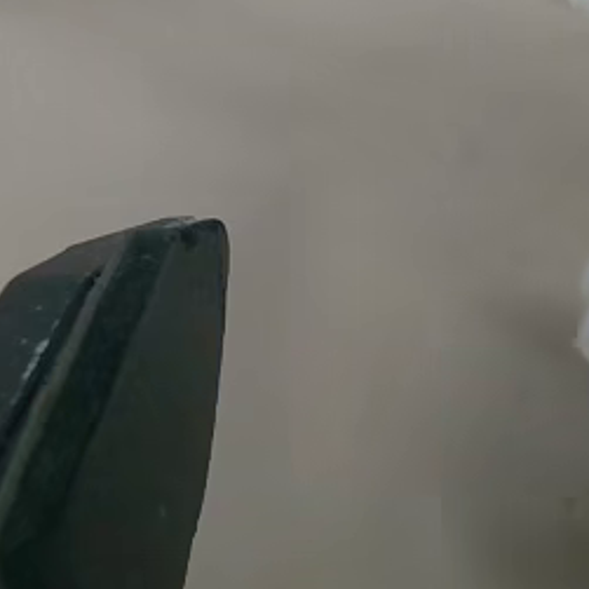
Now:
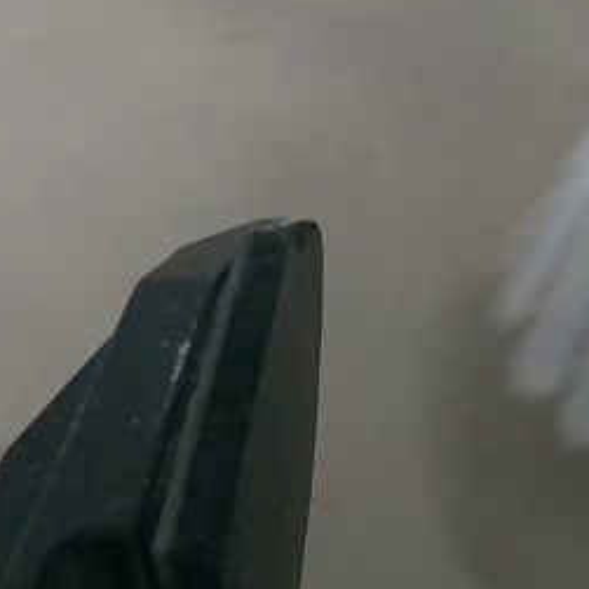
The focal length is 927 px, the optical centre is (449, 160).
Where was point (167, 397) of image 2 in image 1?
on the gripper
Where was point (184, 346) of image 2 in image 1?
on the gripper
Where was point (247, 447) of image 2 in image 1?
on the gripper
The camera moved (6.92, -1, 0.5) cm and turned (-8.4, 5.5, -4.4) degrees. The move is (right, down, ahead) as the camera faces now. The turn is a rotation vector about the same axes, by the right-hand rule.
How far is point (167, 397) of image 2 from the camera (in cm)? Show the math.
In image 1: it moves with the camera, so can't triangulate
Depth by eye ≈ 6.4 cm
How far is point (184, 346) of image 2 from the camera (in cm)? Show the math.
In image 1: it moves with the camera, so can't triangulate
Depth by eye ≈ 6.9 cm
